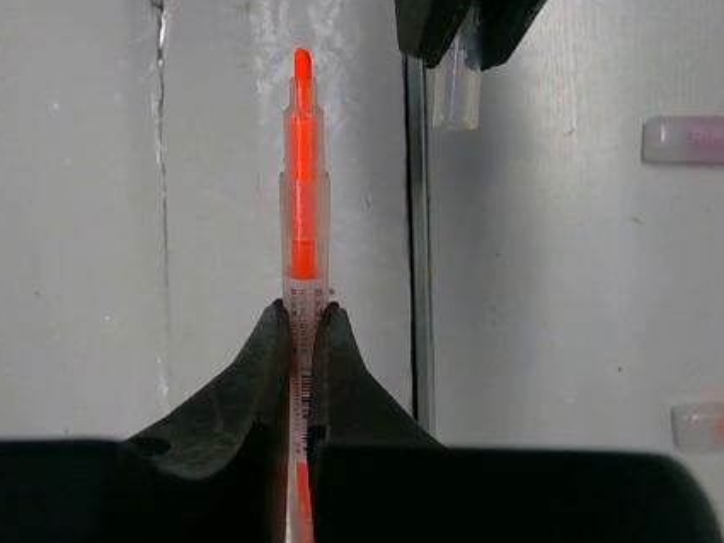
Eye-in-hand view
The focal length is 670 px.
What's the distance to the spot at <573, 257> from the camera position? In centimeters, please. About 36.6 centimeters from the camera.
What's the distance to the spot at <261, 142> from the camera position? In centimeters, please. About 38.5 centimeters from the camera.
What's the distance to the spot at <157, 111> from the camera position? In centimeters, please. About 39.7 centimeters from the camera.
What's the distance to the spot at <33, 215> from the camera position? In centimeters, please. About 41.7 centimeters from the camera.
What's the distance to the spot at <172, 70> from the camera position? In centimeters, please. About 39.3 centimeters from the camera.
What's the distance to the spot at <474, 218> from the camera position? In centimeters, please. About 37.3 centimeters from the camera.
